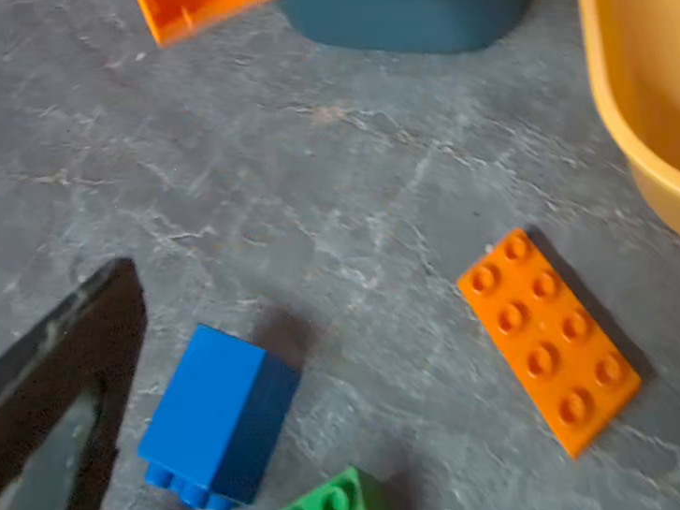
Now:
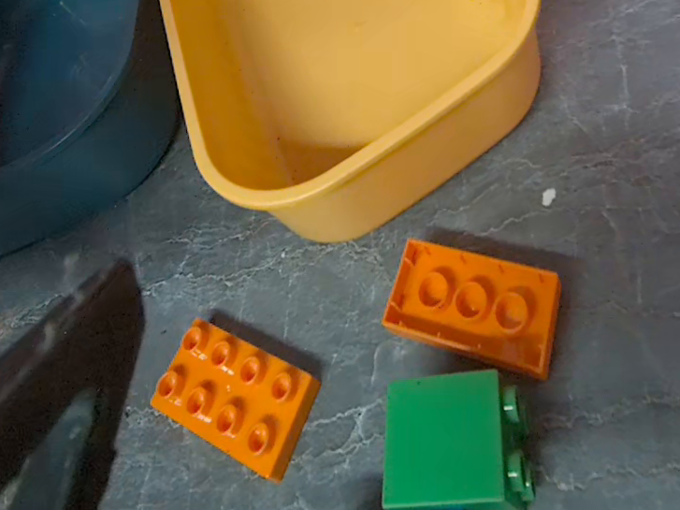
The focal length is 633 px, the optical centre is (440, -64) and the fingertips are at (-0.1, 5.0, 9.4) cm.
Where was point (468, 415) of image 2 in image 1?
out of view
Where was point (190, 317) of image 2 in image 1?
[506, 217]
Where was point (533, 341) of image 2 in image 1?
out of view
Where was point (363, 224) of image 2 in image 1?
out of view
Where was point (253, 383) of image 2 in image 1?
[573, 343]
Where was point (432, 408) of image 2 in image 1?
out of view
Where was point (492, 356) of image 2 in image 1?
out of view
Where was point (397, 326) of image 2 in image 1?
out of view
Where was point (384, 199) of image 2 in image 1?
out of view
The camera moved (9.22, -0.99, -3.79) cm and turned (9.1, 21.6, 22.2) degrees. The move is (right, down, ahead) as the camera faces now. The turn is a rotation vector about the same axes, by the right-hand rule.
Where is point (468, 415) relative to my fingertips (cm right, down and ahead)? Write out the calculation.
Same point in image 1: out of view, so can't triangulate
Depth by eye ≈ 20.1 cm
Right of the camera ≈ 0.9 cm
Down from the camera ≈ 14.3 cm
From the fingertips = (right, down, depth) - fingertips = (0.9, 14.3, 20.1) - (-0.1, 5.0, 9.4) = (1.0, 9.3, 10.7) cm
If I closed now, would that point be between the fingertips? no
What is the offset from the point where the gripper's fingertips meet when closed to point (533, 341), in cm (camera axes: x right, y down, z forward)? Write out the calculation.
Same point in image 1: out of view, so can't triangulate
Depth by eye ≈ 22.9 cm
Right of the camera ≈ 3.4 cm
Down from the camera ≈ 13.7 cm
From the fingertips = (right, down, depth) - fingertips = (3.4, 13.7, 22.9) - (-0.1, 5.0, 9.4) = (3.5, 8.7, 13.5) cm
If I closed now, would that point be between the fingertips? no
